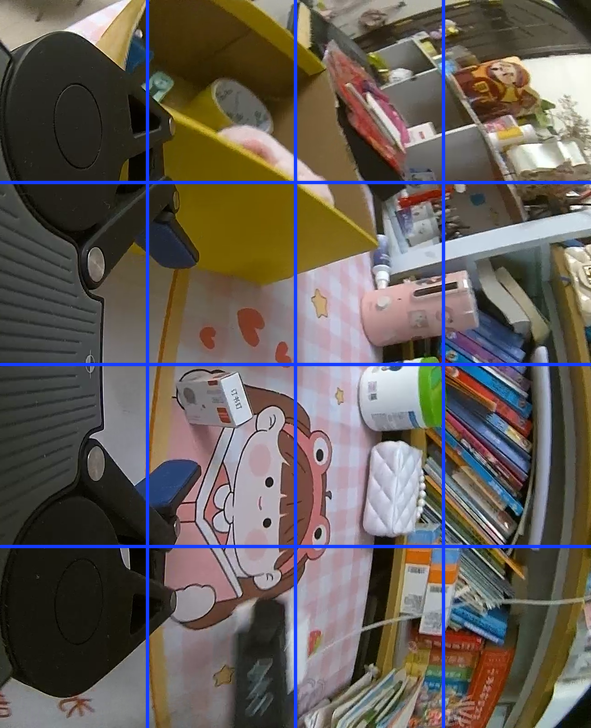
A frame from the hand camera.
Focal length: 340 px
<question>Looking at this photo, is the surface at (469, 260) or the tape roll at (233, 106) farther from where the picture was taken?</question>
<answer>The more distant is the surface at (469, 260).</answer>
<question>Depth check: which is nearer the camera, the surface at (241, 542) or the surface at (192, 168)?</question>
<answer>the surface at (192, 168)</answer>
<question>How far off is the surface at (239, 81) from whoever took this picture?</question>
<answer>27.5 centimeters, roughly.</answer>
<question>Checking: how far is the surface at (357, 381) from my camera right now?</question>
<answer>Roughly 44.3 centimeters.</answer>
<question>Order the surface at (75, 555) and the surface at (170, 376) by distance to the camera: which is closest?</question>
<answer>I'd say the surface at (75, 555).</answer>
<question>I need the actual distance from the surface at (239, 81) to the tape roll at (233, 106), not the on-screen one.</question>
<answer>About 3.2 centimeters, straight-line.</answer>
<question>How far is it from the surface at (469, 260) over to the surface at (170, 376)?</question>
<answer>I'd say 50.8 centimeters.</answer>
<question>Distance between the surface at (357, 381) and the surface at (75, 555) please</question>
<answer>~42.0 centimeters</answer>
